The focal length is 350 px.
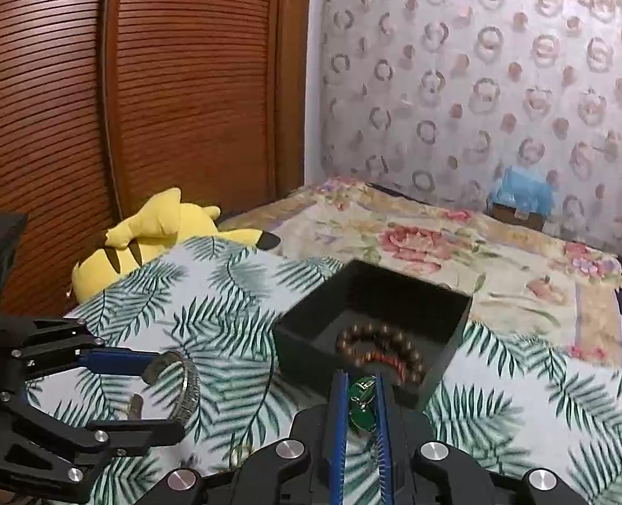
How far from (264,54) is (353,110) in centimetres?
105.1

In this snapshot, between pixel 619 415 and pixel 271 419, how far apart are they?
0.320 metres

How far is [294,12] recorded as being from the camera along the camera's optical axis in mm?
1910

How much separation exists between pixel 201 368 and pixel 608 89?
212.2cm

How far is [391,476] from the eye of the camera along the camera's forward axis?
2.65 inches

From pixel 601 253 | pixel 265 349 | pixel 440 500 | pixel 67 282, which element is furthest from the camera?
pixel 601 253

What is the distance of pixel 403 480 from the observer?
65 millimetres

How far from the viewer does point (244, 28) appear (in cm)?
111.6

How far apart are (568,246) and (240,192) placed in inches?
52.15

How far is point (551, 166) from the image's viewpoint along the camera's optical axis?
158.4cm

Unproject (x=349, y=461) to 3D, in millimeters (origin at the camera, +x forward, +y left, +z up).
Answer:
(217, -24, -148)

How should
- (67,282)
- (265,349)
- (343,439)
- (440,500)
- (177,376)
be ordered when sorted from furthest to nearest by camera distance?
(67,282) > (265,349) > (177,376) > (343,439) > (440,500)

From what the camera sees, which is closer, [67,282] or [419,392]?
[419,392]

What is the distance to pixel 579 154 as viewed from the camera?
145.0cm

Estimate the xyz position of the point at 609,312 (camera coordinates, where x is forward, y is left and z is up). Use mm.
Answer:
(749, -881, -153)

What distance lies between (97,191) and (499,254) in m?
1.309

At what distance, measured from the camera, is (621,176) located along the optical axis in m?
1.305

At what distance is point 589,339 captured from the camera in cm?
66.1

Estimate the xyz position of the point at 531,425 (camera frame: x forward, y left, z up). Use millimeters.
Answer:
(218, -178, -139)

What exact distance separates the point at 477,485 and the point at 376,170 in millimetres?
2310

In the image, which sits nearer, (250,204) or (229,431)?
(229,431)

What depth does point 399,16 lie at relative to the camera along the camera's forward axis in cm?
174.0

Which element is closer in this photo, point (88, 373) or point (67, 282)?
point (88, 373)
